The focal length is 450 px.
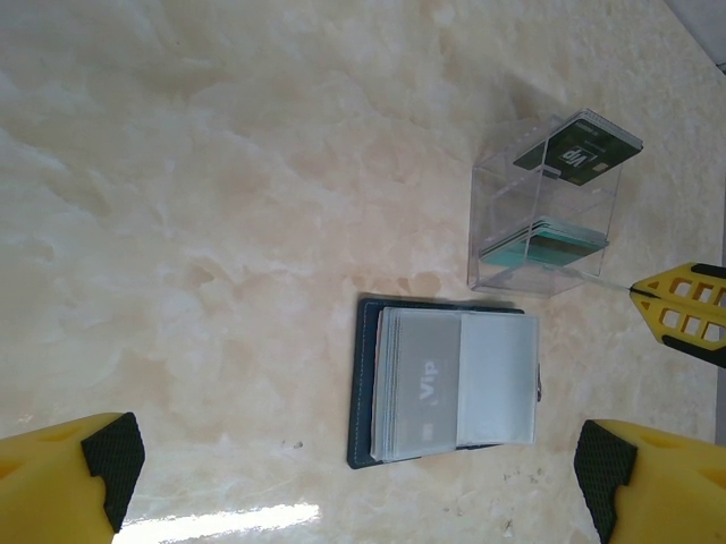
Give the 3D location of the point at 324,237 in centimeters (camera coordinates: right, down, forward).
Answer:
(-1.8, -2.3, 26.5)

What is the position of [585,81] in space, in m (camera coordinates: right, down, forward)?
(0.230, -0.194, 0.440)

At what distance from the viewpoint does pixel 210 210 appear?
0.227 m

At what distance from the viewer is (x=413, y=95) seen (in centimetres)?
30.8

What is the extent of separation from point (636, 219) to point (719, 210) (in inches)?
10.54

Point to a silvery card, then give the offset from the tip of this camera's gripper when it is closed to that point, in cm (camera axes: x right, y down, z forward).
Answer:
[419, 390], offset (4.0, 4.0, 19.5)

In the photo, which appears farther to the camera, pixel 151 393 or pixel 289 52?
pixel 289 52

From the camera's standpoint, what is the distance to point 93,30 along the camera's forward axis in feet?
0.651

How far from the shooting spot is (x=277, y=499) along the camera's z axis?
0.244 metres

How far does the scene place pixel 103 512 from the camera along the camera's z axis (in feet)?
0.269

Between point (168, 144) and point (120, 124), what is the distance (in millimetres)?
22

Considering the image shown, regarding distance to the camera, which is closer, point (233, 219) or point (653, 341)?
point (233, 219)

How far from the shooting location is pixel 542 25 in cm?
39.9

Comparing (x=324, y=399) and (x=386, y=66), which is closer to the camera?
(x=324, y=399)

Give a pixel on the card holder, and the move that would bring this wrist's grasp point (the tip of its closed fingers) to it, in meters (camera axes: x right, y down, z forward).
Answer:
(362,385), offset (0.003, 0.033, 0.178)

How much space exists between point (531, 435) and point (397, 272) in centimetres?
15.8

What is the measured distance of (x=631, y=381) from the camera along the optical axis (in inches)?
18.90

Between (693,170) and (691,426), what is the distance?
33.9 cm

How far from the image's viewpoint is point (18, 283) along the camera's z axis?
181 millimetres
